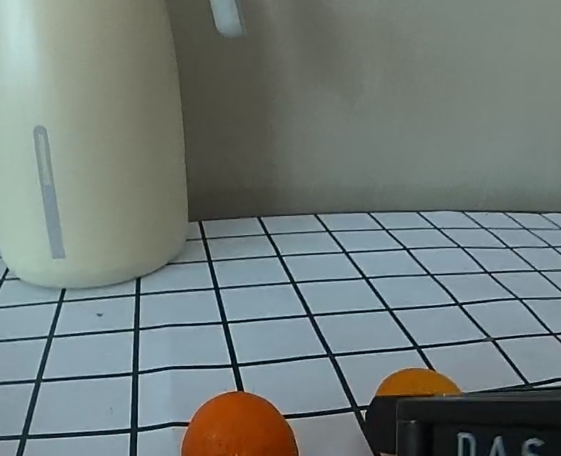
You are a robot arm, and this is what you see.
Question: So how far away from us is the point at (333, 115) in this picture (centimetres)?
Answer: 45.7cm from the camera.

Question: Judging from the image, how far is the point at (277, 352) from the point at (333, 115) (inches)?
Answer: Just about 10.2in.

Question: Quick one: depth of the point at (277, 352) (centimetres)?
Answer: It's 25.9cm away.

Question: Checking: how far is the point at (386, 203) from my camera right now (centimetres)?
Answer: About 49.1cm from the camera.

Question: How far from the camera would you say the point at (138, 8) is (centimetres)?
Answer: Roughly 28.9cm.

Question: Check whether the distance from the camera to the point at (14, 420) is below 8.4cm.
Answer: No

